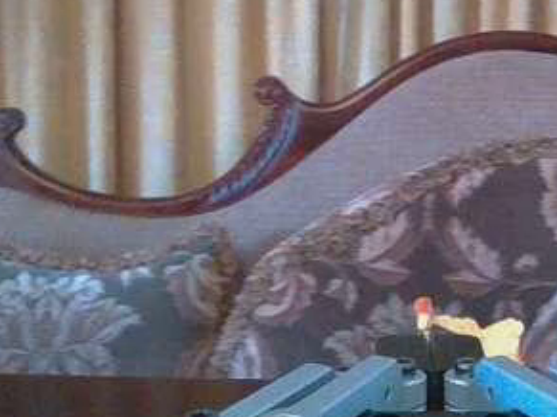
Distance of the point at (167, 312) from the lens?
4.5 ft
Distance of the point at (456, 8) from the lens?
6.7 ft
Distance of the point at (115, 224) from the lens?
5.3 ft
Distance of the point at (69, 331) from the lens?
4.5 ft
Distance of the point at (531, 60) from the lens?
4.9 ft
